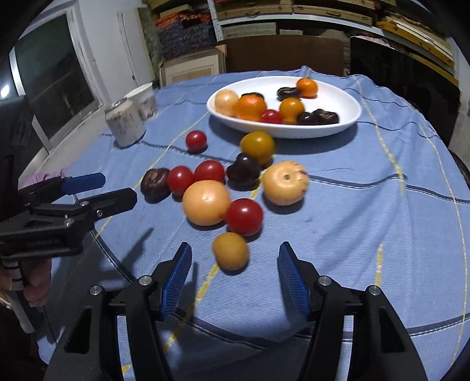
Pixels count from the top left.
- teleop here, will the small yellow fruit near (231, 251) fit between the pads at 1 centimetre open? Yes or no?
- no
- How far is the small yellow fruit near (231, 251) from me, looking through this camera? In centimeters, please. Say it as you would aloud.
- twelve centimetres
